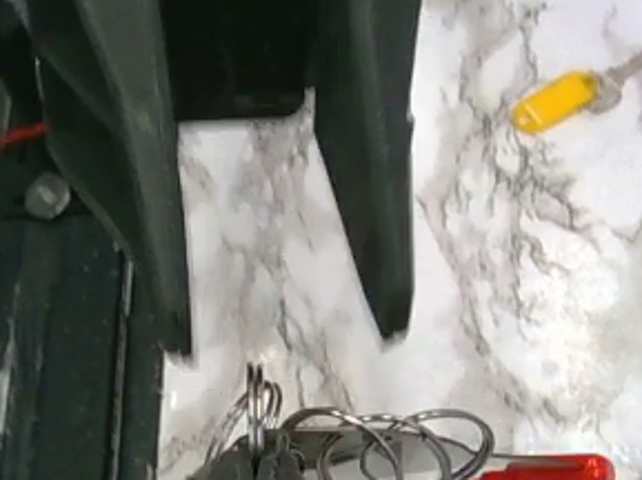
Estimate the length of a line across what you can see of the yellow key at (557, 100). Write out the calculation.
Actual size: about 4.9 cm
Edges: (516, 123), (596, 79)
Size in the image = sqrt((596 - 516)^2 + (123 - 79)^2) = 91 px
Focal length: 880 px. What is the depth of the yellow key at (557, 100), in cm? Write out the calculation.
Distance = focal length * actual size / size in the image = 880 * 4.9 / 91 = 47.4 cm
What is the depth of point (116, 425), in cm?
47.7
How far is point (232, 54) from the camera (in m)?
0.193
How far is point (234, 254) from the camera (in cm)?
49.3
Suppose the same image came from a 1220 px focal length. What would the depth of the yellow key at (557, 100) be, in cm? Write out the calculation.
Distance = focal length * actual size / size in the image = 1220 * 4.9 / 91 = 65.7 cm
